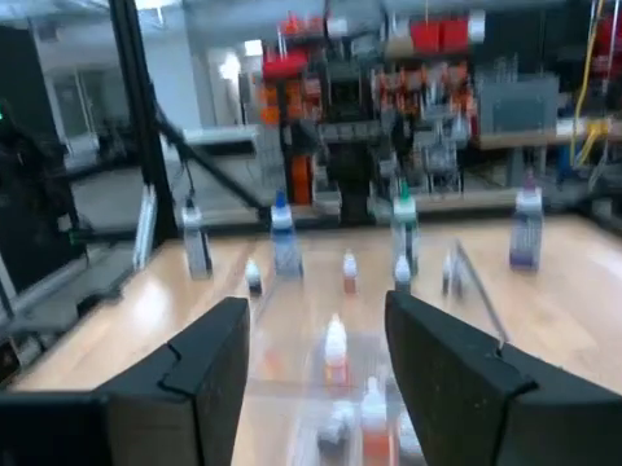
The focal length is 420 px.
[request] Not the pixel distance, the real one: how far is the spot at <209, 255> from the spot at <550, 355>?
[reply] 45.3 cm
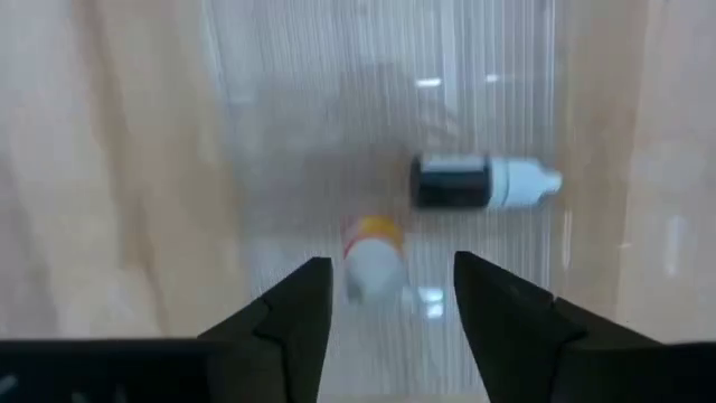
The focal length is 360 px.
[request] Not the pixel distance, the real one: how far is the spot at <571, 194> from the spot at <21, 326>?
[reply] 22.9 cm
